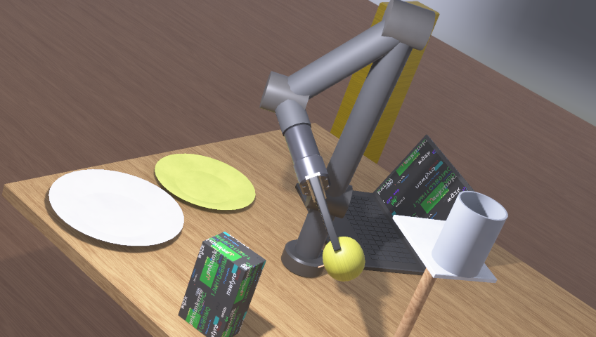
From the viewpoint of this photo, the mug seen at column 469, row 234 is 1.31 m away.
The distance from the camera to pixel column 275, row 308 is 1.66 m.
Of the plate seen at column 116, row 207 and the box seen at column 221, row 286, the one farther from the camera is the plate.
Along the camera's viewing axis, pixel column 121, row 60 is 4.19 m out.
Measured from the camera, pixel column 434, row 223 is 1.46 m away.
